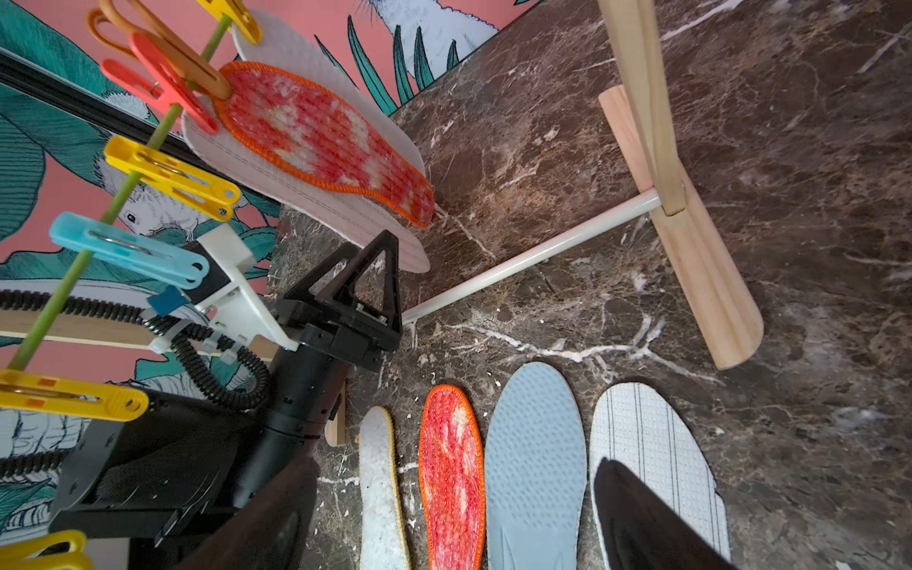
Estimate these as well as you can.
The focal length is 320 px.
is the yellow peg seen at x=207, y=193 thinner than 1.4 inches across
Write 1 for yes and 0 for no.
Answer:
1
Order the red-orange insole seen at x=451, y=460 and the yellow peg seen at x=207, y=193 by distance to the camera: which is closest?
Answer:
yellow peg
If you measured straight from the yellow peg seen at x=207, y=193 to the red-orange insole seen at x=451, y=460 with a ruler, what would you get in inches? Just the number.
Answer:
10.6
